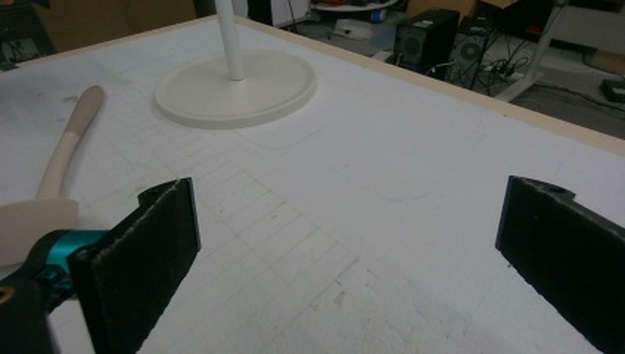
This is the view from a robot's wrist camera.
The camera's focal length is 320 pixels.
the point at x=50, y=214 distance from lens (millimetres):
237
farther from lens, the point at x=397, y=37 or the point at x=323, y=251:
point at x=397, y=37
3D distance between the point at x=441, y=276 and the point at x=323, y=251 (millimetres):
80
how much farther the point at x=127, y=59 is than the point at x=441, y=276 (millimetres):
306
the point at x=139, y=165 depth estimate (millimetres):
306
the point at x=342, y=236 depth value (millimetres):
236
